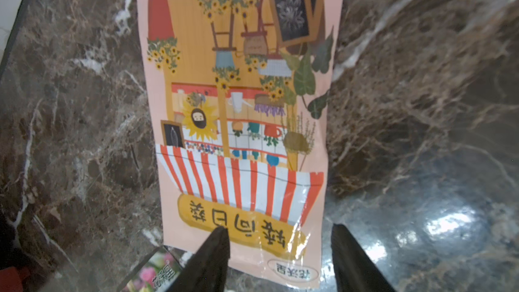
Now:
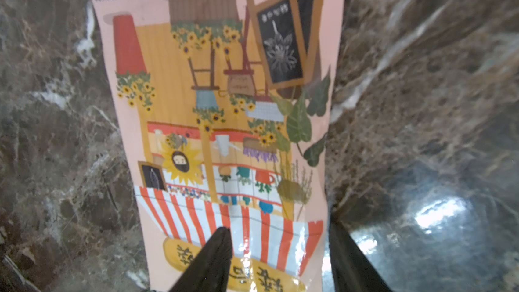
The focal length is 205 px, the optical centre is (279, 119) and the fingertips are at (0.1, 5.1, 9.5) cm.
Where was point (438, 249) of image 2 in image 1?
[429, 201]
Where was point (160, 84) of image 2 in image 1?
[184, 48]
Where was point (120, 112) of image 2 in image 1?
[149, 75]
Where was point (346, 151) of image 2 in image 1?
[346, 107]
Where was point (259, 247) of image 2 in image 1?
[265, 200]
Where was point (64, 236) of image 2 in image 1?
[89, 195]
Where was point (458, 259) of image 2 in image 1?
[448, 212]
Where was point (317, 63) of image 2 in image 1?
[321, 23]
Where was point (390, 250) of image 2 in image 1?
[385, 204]
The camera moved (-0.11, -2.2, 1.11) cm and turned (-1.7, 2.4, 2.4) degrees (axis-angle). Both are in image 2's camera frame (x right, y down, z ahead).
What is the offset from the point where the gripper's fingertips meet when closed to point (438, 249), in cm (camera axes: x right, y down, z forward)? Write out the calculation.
Match in image 1: (429, 201)
Lens distortion: small
With the camera's turn undone = (429, 201) rotated by (1.7, -2.4, -2.4) degrees = (418, 186)
Parallax in y = 186 − 249 = -63 px
Pixels from centre = 186 − 119 = 67 px
Depth = (focal length × move down − pixels from centre × move ahead) ÷ parallax = (205 × (-2.2) − 67 × 1.11) ÷ (-63) = (-451 − 74.37) ÷ (-63) = -525.37 ÷ (-63) = 8.3 cm
Right of the camera ≈ 6.5 cm
Down from the camera ≈ 4.9 cm
From the fingertips = (right, down, depth) − fingertips = (6.5, 4.9, 8.3) − (0.1, 5.1, 9.5) = (6.4, -0.2, -1.2) cm
Would closing now pinch that exact spot? no
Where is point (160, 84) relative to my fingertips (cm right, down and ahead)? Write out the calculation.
Match in image 1: (184, 48)
Lens distortion: small
With the camera's turn undone = (184, 48) rotated by (1.7, -2.4, -2.4) degrees = (169, 44)
Parallax in y = 44 − 84 = -40 px
Pixels from centre = 44 − 119 = -75 px
Depth = (focal length × move down − pixels from centre × move ahead) ÷ parallax = (205 × (-2.2) − (-75) × 1.11) ÷ (-40) = (-451 − (-83.25)) ÷ (-40) = -367.75 ÷ (-40) = 9.2 cm
Right of the camera = (x − centre x) × depth ÷ focal length = (160 − 279) × 9.2 ÷ 205 = -5.3 cm
Down from the camera = (y − centre y) × depth ÷ focal length = (84 − 119) × 9.2 ÷ 205 = -1.6 cm
From the fingertips = (right, down, depth) − fingertips = (-5.3, -1.6, 9.2) − (0.1, 5.1, 9.5) = (-5.4, -6.7, -0.3) cm
Would closing now pinch that exact spot? no
